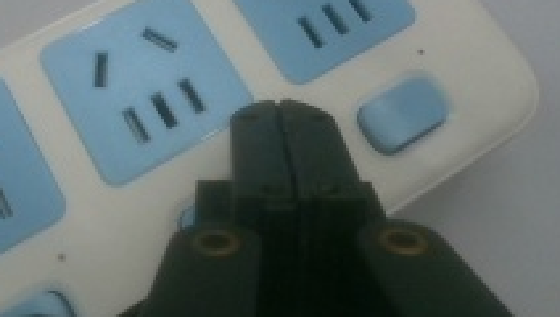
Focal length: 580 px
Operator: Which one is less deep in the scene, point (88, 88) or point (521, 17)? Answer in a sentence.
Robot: Between point (88, 88) and point (521, 17), the one closer to the camera is point (88, 88).
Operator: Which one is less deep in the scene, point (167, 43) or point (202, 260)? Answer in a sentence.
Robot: Between point (167, 43) and point (202, 260), the one closer to the camera is point (202, 260).
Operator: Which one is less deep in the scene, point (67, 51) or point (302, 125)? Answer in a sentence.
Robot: Between point (67, 51) and point (302, 125), the one closer to the camera is point (302, 125).
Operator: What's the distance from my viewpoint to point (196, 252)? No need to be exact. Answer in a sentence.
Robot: Along the camera's viewing axis, point (196, 252) is 7 cm out.
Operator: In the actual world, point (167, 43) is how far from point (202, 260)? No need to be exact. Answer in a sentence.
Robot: Taking depth into account, point (167, 43) and point (202, 260) are 6 cm apart.
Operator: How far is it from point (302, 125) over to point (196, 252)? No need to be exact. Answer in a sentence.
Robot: Point (196, 252) lies at a distance from point (302, 125) of about 3 cm.
